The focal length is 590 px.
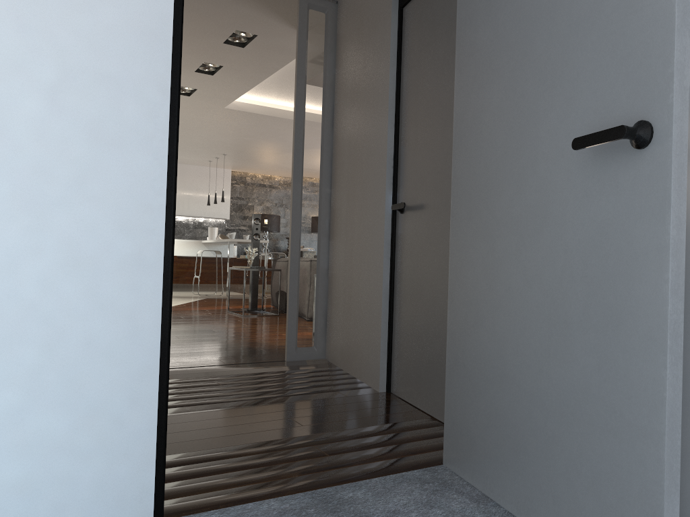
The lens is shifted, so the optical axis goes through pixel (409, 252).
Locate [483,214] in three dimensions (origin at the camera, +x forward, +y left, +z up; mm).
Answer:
(1821, -225, 118)

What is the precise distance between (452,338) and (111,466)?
3.44 feet

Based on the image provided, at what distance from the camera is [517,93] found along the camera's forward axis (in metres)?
1.67

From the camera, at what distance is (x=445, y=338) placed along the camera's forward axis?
2.55 m

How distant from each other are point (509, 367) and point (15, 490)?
122 centimetres

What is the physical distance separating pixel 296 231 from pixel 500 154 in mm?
2488

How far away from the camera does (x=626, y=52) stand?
4.22 ft

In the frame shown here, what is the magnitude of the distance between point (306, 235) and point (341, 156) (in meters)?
0.59

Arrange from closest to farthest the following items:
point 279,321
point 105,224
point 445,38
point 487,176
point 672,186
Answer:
point 672,186
point 105,224
point 487,176
point 445,38
point 279,321

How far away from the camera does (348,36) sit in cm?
388

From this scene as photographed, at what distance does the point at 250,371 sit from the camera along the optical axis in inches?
140

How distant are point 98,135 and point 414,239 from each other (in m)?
1.69

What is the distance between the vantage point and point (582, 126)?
1.41m

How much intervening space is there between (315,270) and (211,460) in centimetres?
219

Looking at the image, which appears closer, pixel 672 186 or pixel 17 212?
pixel 672 186

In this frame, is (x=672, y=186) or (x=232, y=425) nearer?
(x=672, y=186)

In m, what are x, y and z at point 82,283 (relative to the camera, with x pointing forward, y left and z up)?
(1.37, 0.76, -0.07)

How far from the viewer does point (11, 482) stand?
4.25ft

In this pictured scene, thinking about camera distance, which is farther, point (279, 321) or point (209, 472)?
point (279, 321)

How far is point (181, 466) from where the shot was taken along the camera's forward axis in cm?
191

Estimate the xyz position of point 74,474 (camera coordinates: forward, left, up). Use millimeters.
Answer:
(1362, 772, -510)

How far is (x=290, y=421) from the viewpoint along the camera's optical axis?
2.50 metres

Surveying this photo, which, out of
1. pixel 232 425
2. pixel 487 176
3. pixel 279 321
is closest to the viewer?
pixel 487 176
